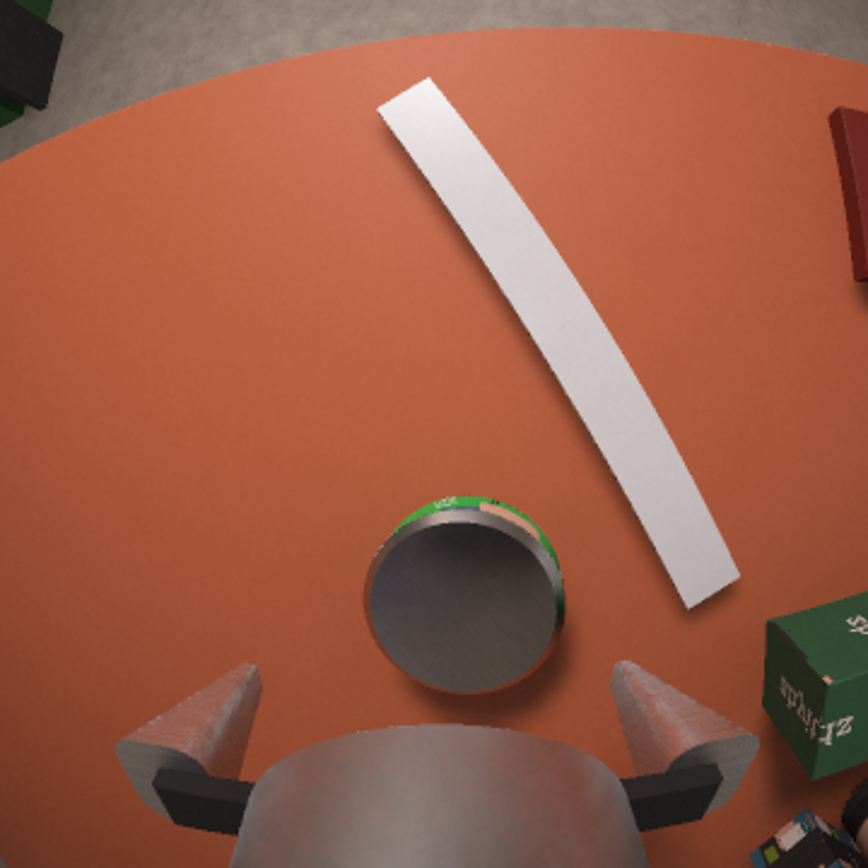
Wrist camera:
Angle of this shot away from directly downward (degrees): 10
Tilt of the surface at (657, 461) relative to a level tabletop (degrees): 0
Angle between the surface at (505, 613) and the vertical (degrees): 90
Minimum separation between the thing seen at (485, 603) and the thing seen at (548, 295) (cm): 3.9
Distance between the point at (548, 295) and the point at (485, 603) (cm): 13.0
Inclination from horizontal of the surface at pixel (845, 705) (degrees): 0
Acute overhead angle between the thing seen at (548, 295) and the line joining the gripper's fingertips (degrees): 58
